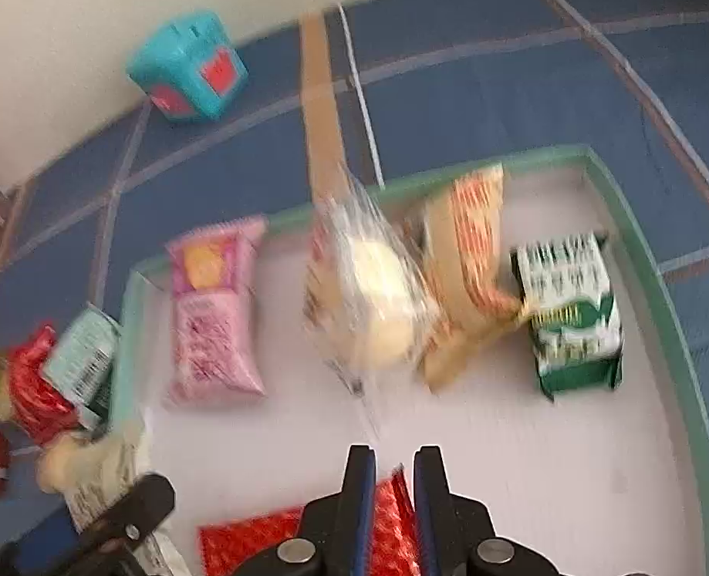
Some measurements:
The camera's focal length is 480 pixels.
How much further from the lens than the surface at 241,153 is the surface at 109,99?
12.7 cm more distance.

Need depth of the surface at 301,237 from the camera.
Its depth is about 28.2 cm.

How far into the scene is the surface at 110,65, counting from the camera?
About 45.6 cm from the camera.

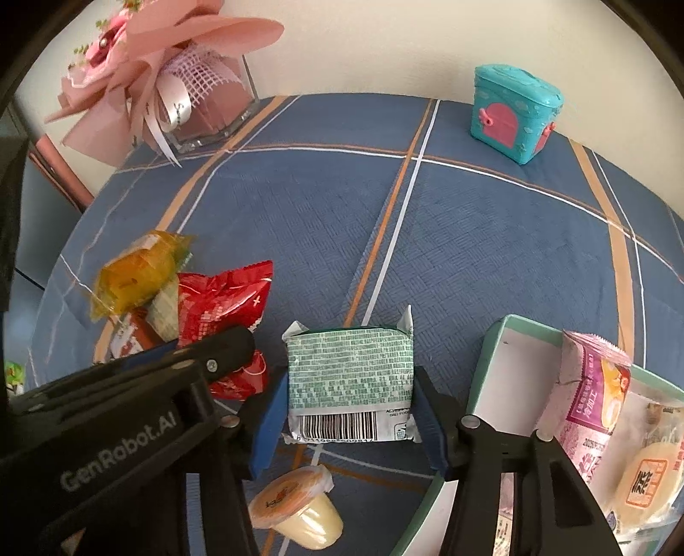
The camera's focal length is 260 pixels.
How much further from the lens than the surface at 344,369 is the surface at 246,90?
16.5 cm more distance.

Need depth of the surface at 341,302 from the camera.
Its depth is about 15.7 cm.

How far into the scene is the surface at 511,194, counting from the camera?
About 17.1 cm from the camera.

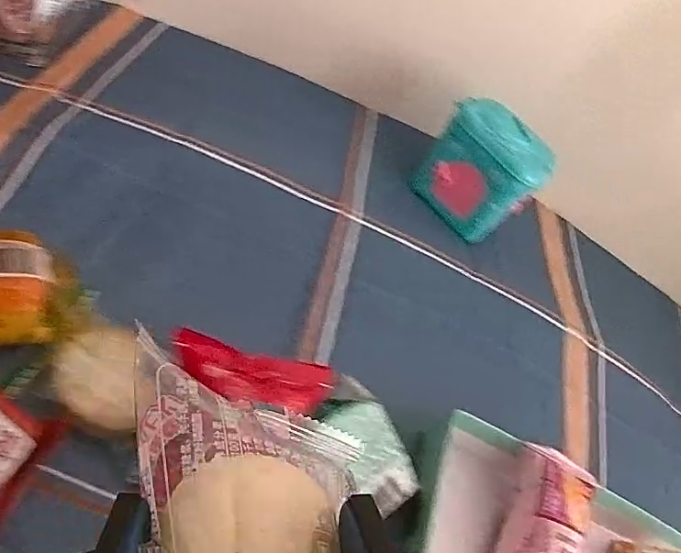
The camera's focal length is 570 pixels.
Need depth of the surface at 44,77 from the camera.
Its depth is about 35.1 cm.

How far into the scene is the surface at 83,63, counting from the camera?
About 37.7 cm from the camera.

